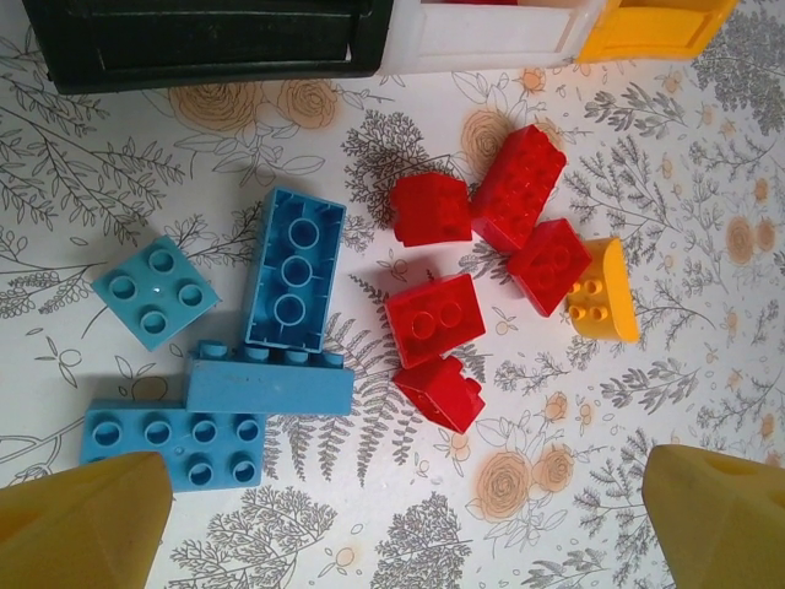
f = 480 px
> If a flashlight at the blue brick at 292,270 were aimed straight at the blue lego at 156,293, which way across the photo would its beam point, right or left?
left
> If the blue lego at 156,293 is towed to the left on screen, is it being pulled toward the blue brick at 292,270?
no
